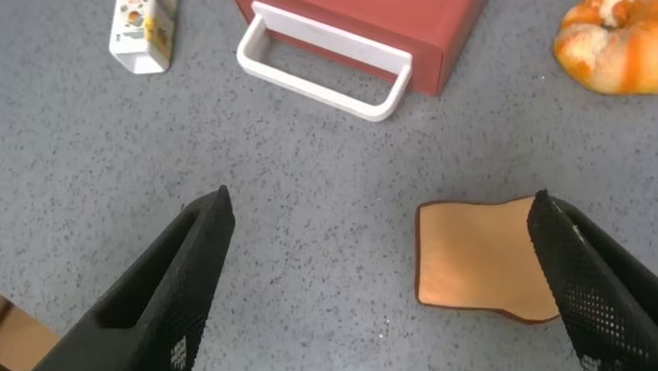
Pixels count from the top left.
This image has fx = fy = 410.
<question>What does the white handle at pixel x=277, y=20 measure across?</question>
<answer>5.8 cm</answer>
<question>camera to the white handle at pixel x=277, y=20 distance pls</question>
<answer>35.7 cm</answer>
